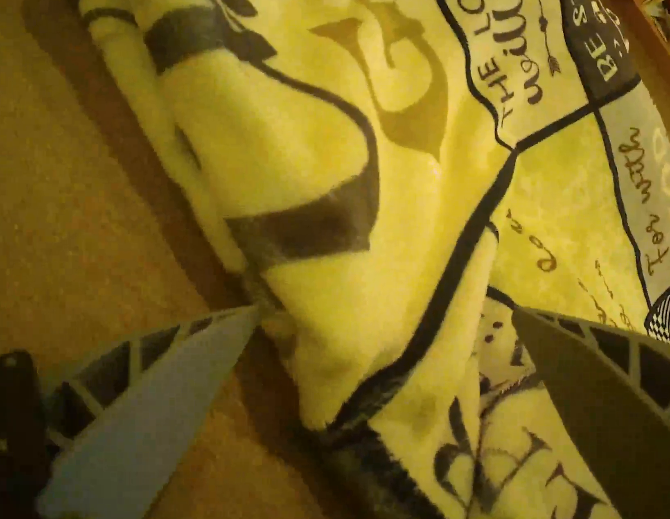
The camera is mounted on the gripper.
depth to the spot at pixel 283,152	0.136 m
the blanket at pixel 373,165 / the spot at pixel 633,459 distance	0.147 m
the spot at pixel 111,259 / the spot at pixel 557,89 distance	0.437 m
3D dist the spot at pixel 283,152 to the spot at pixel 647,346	0.117 m
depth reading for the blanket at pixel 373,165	0.180 m
